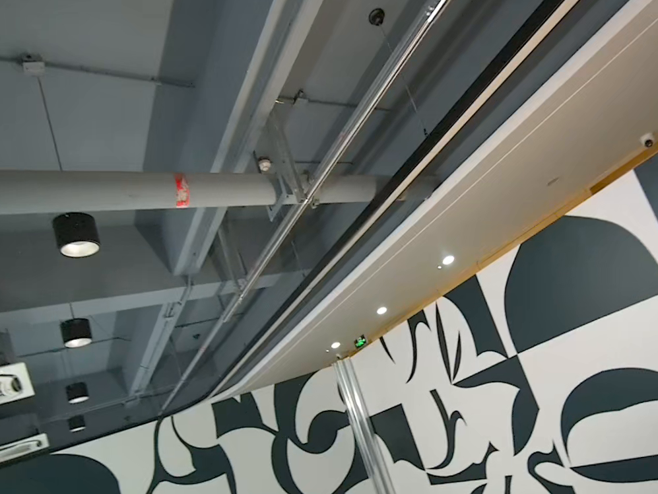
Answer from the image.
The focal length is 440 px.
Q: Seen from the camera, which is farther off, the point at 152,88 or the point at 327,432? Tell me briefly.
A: The point at 152,88.
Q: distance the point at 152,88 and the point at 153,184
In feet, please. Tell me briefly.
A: Looks like 2.8 ft.
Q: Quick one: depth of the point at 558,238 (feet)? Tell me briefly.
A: I'd estimate 1.8 ft.
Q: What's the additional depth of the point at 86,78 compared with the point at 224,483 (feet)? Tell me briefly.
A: It's 6.4 ft deeper.
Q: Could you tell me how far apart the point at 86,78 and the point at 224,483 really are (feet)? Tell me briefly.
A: Roughly 8.3 ft.
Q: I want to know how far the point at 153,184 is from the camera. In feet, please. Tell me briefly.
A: It's 7.9 ft away.
